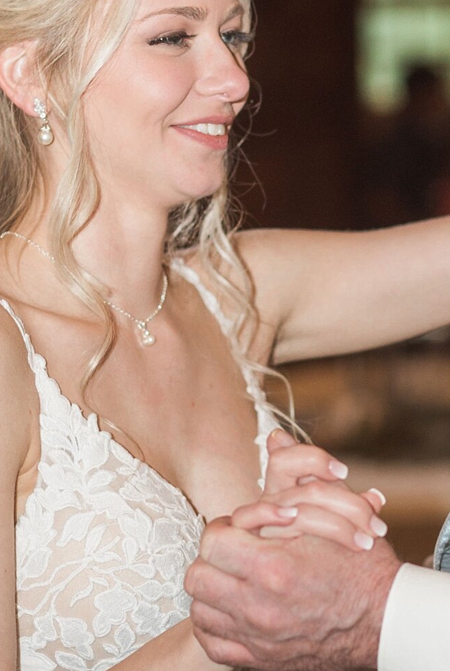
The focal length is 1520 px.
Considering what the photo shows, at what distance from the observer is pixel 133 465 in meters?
1.74

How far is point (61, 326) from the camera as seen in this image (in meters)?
1.84

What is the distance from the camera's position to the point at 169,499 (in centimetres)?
175

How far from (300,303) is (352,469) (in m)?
1.90

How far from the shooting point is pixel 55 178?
1930 mm

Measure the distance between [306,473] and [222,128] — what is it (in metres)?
0.59

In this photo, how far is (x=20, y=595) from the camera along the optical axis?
5.54 ft

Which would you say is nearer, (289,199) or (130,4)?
(130,4)

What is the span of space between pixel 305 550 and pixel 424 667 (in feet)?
0.50

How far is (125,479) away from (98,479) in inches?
1.3

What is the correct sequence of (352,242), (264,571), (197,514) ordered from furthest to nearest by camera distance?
(352,242)
(197,514)
(264,571)

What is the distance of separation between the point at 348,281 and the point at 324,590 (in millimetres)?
852

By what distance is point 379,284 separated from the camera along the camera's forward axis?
7.12 feet

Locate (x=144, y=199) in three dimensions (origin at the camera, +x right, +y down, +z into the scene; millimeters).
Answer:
(-102, -173, 1932)

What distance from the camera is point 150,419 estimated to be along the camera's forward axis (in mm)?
1869

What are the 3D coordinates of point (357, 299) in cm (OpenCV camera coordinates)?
(19, -5, 218)

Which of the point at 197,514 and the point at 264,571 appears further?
the point at 197,514

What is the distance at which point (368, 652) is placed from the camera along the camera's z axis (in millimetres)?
1404

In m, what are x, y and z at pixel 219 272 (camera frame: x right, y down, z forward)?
(-0.01, -0.09, 2.14)

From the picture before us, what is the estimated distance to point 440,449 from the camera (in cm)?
415

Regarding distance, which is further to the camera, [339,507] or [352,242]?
[352,242]

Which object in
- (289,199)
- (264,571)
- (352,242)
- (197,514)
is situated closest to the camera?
(264,571)

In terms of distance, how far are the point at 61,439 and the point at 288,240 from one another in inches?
25.3
